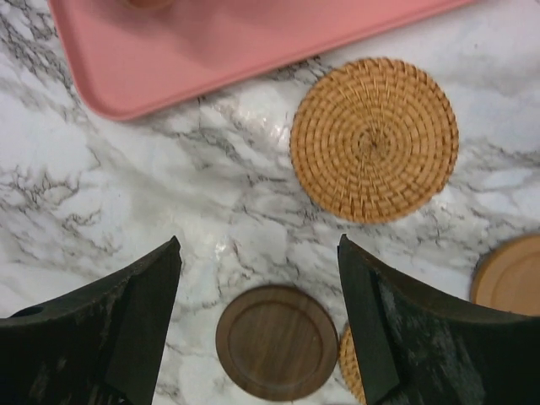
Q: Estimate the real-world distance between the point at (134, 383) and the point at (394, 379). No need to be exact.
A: 7 cm
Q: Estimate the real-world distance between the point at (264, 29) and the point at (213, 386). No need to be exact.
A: 27 cm
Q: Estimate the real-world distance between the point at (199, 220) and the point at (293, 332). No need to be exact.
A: 11 cm
